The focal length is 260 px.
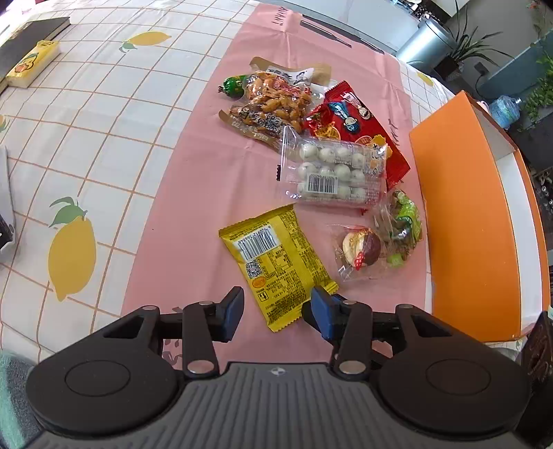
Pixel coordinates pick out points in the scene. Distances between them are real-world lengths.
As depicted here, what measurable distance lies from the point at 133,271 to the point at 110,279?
20 mm

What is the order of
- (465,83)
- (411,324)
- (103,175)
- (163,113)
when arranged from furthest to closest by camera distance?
(465,83)
(163,113)
(103,175)
(411,324)

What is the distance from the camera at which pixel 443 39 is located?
950mm

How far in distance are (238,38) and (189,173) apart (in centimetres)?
22.2

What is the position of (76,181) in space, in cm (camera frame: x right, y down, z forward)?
(-17.2, -4.2, 16.8)

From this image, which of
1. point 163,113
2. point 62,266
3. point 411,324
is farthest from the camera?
point 163,113

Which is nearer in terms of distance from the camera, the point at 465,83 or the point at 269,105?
the point at 269,105

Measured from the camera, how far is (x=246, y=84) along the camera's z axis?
0.226m

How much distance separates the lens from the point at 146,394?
4.5cm

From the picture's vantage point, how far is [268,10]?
0.321 m

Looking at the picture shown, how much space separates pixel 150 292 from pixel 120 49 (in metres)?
0.288

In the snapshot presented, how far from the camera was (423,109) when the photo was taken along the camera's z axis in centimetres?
36.9

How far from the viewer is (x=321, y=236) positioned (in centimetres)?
22.9

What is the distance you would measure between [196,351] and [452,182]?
1.013ft

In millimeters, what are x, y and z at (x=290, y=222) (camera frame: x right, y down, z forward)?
(11, -7, 214)

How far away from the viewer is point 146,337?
0.069 metres

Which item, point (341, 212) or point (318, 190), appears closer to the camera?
point (318, 190)

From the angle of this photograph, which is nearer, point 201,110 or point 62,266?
point 62,266

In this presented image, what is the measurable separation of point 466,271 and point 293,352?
19.9cm

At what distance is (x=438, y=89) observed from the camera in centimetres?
44.3

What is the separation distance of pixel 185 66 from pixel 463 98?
0.336m

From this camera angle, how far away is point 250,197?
21.7 cm

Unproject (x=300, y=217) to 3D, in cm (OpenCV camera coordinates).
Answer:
(2.0, -1.2, 22.7)
